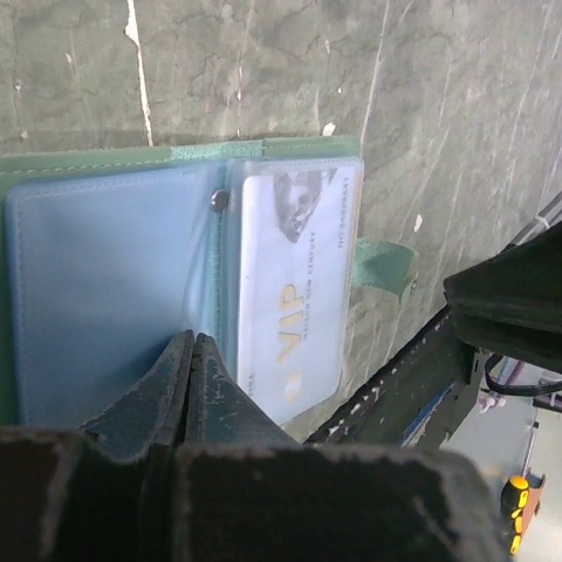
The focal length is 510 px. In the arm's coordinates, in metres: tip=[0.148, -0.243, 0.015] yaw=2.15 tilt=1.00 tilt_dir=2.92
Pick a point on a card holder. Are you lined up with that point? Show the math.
Card holder: pixel (112, 240)
Spot straight below the gripper: (179, 337)
Gap right in the image ≈ -0.028 m
Gap up in the image ≈ 0.034 m
Image right, in the arm's axes = (cos(yaw), sin(yaw)) = (cos(2.15), sin(2.15)) = (-0.547, 0.837)
Image up, in the arm's axes = (-sin(yaw), cos(yaw)) = (-0.837, -0.547)
Move = gap right * image right + gap up * image up = -0.028 * (-0.547, 0.837) + 0.034 * (-0.837, -0.547) = (-0.013, -0.042) m
New position = tip + move = (0.148, -0.243) + (-0.013, -0.042) = (0.135, -0.285) m
Length of the move = sqrt((-0.013)^2 + (-0.042)^2) = 0.044 m
Lined up (within 0.02 m)? 0.044 >= 0.02, so no
